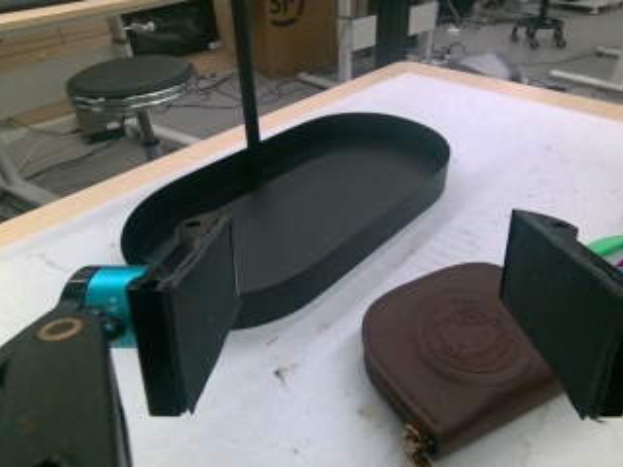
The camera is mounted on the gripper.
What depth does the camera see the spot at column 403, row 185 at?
37.8 centimeters
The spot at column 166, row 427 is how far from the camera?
21.3 centimeters
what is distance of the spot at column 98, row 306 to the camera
8.0 centimeters
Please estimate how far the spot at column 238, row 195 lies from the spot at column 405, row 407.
24.3 centimeters
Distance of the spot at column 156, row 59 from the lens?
118.4 centimeters
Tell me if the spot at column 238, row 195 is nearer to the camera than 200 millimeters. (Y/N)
N
